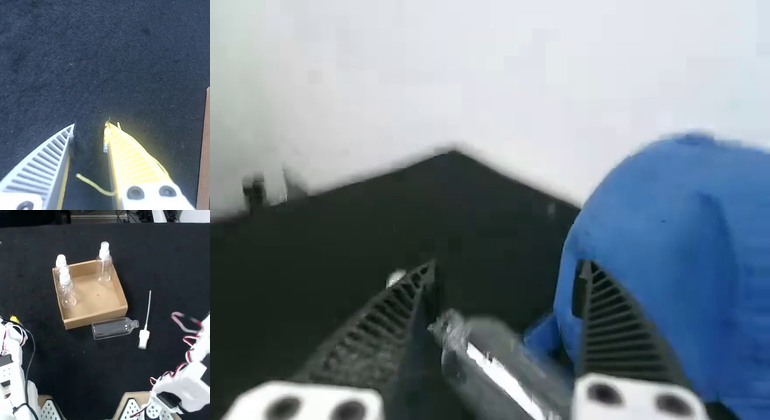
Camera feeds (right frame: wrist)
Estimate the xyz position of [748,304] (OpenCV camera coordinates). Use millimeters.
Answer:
(114, 43, 172)

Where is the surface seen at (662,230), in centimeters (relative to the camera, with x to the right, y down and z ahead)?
(8.3, 1.1, 18.5)

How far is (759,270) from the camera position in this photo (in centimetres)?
16.8

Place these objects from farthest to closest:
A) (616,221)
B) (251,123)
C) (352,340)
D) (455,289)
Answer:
(251,123)
(455,289)
(616,221)
(352,340)

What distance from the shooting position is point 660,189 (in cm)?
19.5

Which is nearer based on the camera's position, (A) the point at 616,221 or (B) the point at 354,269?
(A) the point at 616,221

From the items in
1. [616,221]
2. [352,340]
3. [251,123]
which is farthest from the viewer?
[251,123]

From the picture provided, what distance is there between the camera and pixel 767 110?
0.919ft

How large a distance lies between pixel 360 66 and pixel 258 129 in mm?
646

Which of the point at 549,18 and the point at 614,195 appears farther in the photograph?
the point at 549,18

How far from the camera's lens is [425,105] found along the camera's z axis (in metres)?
0.551

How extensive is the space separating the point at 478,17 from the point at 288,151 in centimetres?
77.4

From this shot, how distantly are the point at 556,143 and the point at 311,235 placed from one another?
0.250 m

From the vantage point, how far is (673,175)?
0.196 metres

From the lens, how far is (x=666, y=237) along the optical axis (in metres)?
0.184

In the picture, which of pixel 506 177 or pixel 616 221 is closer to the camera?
pixel 616 221

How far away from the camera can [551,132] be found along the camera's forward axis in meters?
0.414

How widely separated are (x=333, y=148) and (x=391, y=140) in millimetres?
240

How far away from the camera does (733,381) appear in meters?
0.182

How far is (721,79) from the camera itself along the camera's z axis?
292 mm

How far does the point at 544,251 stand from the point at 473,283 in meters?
0.065

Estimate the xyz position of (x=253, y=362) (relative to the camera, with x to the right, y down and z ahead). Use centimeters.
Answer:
(-13.2, 9.0, 22.7)

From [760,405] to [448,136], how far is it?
1.442 feet
